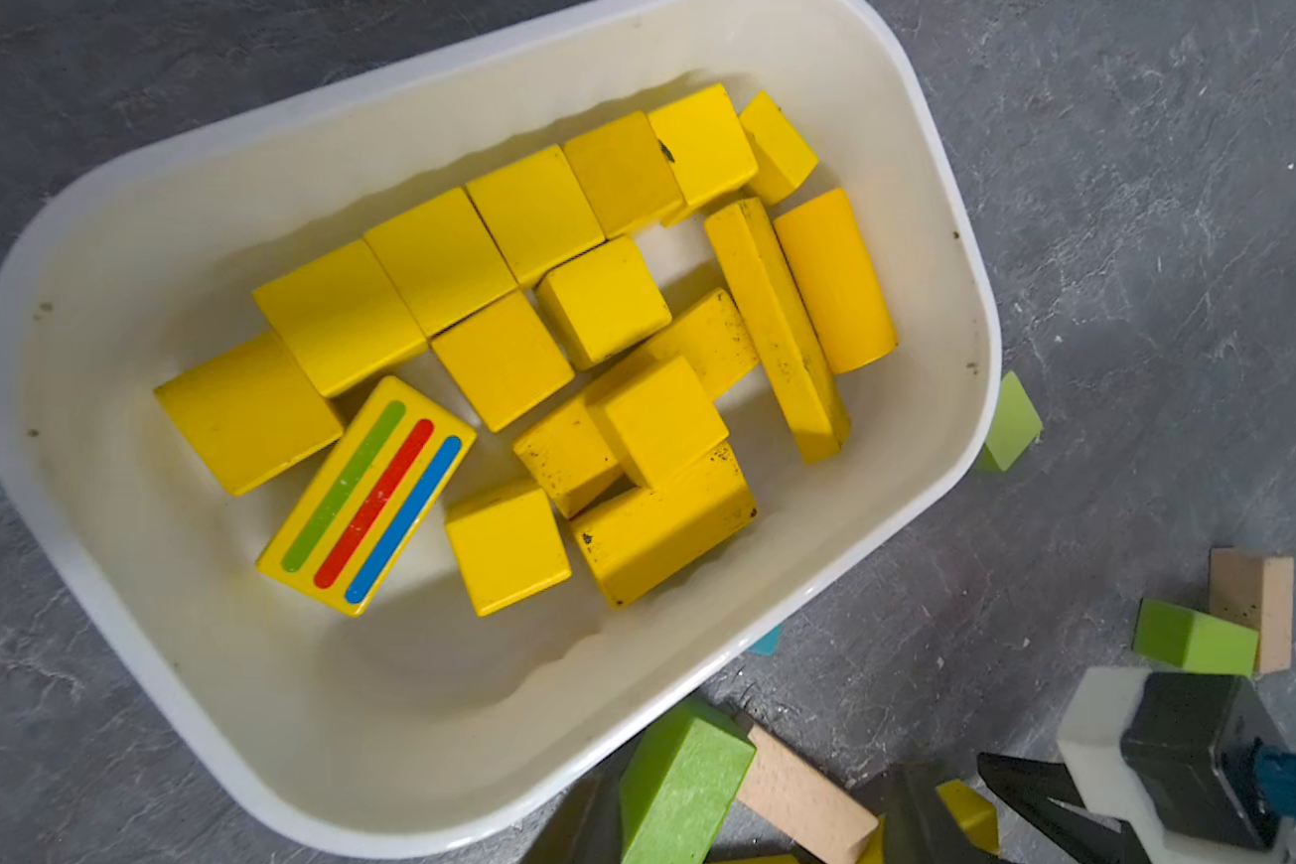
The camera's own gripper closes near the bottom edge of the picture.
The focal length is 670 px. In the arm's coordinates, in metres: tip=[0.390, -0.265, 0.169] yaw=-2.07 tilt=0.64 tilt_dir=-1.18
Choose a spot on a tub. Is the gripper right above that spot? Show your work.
Tub: at (446, 794)
Spot straight below the gripper: (564, 606)
Offset right in the image ≈ -0.038 m
Offset up in the image ≈ -0.033 m
Image right, in the arm's axes = (cos(yaw), sin(yaw)) = (cos(-2.07), sin(-2.07)) = (-0.479, -0.878)
Image up, in the arm's axes = (-sin(yaw), cos(yaw)) = (0.878, -0.479)
Move = offset right × image right + offset up × image up = -0.038 × (-0.479, -0.878) + (-0.033) × (0.878, -0.479) = (-0.011, 0.049) m
Goal = tip + move = (0.390, -0.265) + (-0.011, 0.049) = (0.379, -0.216) m
Distance to move = √((-0.011)² + 0.049²) = 0.050 m
Lined up (within 0.02 m)? 0.050 ≥ 0.02, so no
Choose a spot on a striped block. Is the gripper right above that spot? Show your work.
Striped block: at (368, 496)
Spot straight below the gripper: (564, 606)
Offset right in the image ≈ -0.057 m
Offset up in the image ≈ 0.038 m
Image right, in the arm's axes = (cos(yaw), sin(yaw)) = (cos(-2.07), sin(-2.07)) = (-0.479, -0.878)
Image up, in the arm's axes = (-sin(yaw), cos(yaw)) = (0.878, -0.479)
Move = offset right × image right + offset up × image up = -0.057 × (-0.479, -0.878) + 0.038 × (0.878, -0.479) = (0.061, 0.032) m
Goal = tip + move = (0.390, -0.265) + (0.061, 0.032) = (0.451, -0.233) m
Distance to move = √(0.061² + 0.032²) = 0.069 m
Lined up (within 0.02 m)? 0.069 ≥ 0.02, so no
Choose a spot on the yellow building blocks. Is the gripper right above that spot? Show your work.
Yellow building blocks: at (601, 310)
Spot straight below the gripper: (564, 606)
Offset right in the image ≈ 0.006 m
Offset up in the image ≈ 0.090 m
Image right, in the arm's axes = (cos(yaw), sin(yaw)) = (cos(-2.07), sin(-2.07)) = (-0.479, -0.878)
Image up, in the arm's axes = (-sin(yaw), cos(yaw)) = (0.878, -0.479)
Move = offset right × image right + offset up × image up = 0.006 × (-0.479, -0.878) + 0.090 × (0.878, -0.479) = (0.076, -0.048) m
Goal = tip + move = (0.390, -0.265) + (0.076, -0.048) = (0.466, -0.313) m
Distance to move = √(0.076² + (-0.048)²) = 0.090 m
Lined up (within 0.02 m)? 0.090 ≥ 0.02, so no
